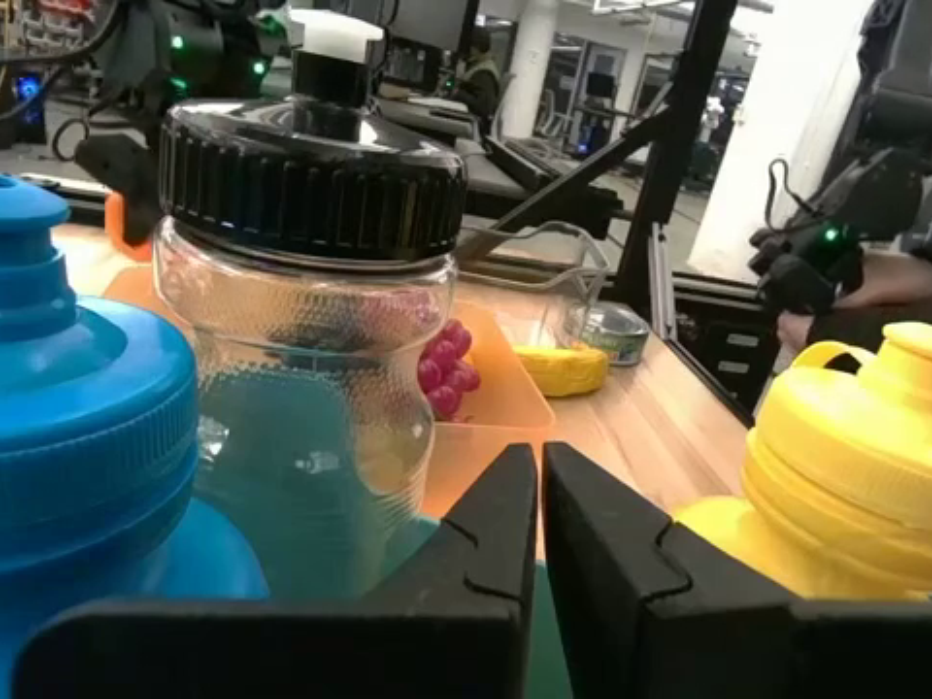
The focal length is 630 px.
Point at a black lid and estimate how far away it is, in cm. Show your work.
Pixel: (298, 177)
Edges: (159, 167), (465, 186)
Size in pixels = sqrt((465 - 159)^2 + (186 - 167)^2) = 307 px
Physical size ≈ 6.3 cm
Distance = focal length * physical size / size in pixels = 630 * 6.3 / 307 = 12.9 cm
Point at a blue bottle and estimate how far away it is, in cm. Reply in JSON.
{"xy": [32, 515], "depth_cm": 7.7}
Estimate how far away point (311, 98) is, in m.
0.133
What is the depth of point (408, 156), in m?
0.129
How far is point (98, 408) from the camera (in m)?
0.080
